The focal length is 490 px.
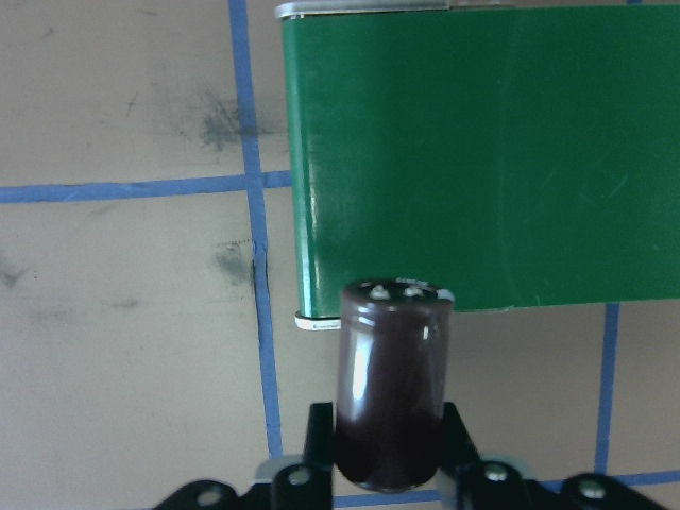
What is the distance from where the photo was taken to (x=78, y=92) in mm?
299

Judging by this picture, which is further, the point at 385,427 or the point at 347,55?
the point at 347,55

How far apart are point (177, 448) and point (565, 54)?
345 millimetres

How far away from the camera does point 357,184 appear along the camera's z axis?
24.8 cm

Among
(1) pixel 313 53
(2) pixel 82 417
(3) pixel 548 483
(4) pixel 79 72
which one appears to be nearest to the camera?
(1) pixel 313 53

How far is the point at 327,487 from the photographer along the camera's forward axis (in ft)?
0.365

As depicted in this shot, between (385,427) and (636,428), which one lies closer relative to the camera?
(385,427)

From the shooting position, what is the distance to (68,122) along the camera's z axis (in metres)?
0.302

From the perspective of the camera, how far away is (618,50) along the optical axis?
24.0 centimetres

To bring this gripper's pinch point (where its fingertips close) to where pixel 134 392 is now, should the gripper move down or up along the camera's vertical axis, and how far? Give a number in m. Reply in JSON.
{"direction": "down", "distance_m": 0.037}

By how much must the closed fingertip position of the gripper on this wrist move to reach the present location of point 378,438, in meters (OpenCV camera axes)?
(-0.003, -0.010, -0.032)

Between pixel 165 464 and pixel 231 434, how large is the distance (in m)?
0.053

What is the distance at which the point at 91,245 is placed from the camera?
0.318m

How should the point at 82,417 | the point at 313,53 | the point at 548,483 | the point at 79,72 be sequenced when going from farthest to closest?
the point at 548,483 → the point at 82,417 → the point at 79,72 → the point at 313,53

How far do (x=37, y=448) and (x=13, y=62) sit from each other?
25.9 cm

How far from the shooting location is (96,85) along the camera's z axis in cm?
29.9

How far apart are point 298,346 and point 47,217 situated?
0.182m

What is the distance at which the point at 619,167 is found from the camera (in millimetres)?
252

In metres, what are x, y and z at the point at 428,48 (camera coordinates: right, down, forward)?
(0.040, -0.099, 0.237)

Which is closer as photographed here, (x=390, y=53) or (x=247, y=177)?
(x=390, y=53)

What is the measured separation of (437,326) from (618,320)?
277mm

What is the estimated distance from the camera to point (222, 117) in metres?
0.305

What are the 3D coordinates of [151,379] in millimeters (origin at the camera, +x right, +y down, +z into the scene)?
(-133, 87, 338)

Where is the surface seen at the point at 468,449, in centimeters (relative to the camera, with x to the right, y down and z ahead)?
(3.2, 5.0, 12.7)

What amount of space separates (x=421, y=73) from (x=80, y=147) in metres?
0.214

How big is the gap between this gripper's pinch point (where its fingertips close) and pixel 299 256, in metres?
0.118

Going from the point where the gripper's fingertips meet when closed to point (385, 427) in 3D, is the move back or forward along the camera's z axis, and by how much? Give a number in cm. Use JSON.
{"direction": "back", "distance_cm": 3.3}
